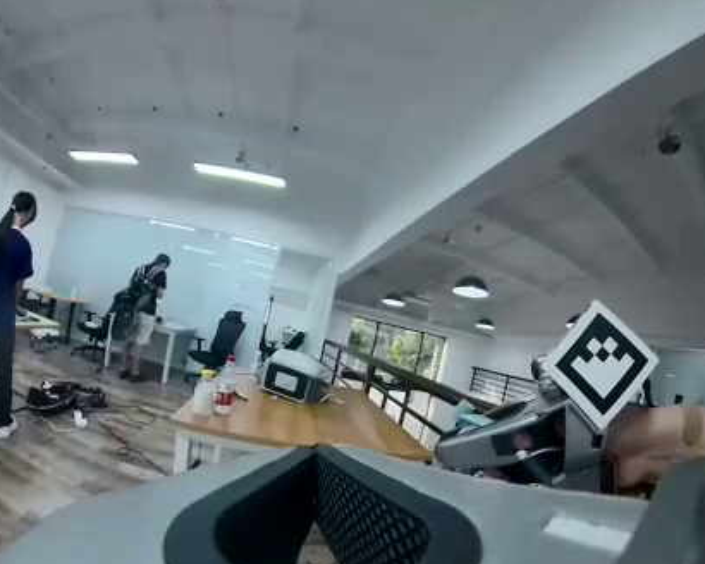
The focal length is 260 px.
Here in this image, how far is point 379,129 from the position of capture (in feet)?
10.429

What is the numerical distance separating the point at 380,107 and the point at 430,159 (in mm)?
1303

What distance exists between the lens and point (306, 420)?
1.034 m

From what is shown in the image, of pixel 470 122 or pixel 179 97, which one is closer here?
pixel 470 122

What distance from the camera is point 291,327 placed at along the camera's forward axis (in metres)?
6.628

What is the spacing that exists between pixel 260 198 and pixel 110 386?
3647 mm

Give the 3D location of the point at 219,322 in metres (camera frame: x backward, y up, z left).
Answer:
(-3.603, -0.592, 2.029)

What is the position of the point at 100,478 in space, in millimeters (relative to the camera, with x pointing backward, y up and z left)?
(-826, -1123, 1451)

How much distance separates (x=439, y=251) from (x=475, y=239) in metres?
0.970

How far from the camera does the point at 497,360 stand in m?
7.536

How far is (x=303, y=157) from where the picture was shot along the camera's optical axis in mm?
3906

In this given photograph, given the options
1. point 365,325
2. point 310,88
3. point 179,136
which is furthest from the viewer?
point 365,325

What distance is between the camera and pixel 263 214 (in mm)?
4304

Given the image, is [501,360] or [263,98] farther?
[501,360]

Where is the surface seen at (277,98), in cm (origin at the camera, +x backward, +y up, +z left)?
(-286.9, 232.1, 86.2)

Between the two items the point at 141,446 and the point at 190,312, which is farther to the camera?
the point at 190,312

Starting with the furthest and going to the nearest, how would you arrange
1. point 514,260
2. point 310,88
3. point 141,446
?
point 514,260, point 310,88, point 141,446

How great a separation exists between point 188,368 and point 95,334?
1524 mm

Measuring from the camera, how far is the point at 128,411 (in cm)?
169.2

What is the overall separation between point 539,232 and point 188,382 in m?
6.456

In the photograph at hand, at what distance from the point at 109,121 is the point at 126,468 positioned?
16.070ft

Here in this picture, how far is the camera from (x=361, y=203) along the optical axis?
4.248 m

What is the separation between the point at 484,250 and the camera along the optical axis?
213.11 inches
